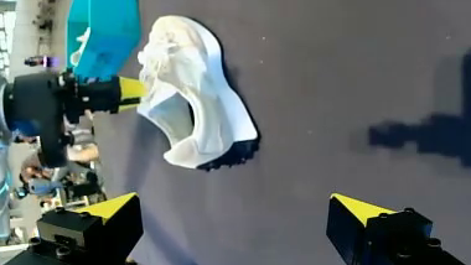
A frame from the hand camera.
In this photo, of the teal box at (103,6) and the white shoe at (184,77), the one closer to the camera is the white shoe.
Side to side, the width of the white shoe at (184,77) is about 14.2 centimetres.
